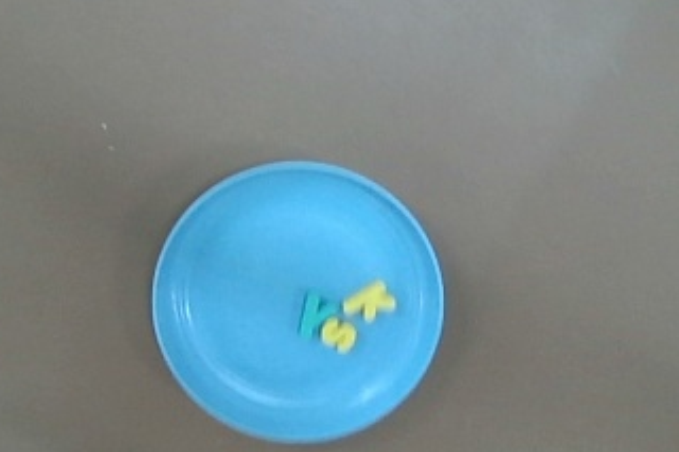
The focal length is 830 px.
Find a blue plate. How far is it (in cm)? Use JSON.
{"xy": [300, 281], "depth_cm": 58.0}
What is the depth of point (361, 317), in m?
0.583
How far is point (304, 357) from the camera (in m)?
0.590
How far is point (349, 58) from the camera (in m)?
0.554
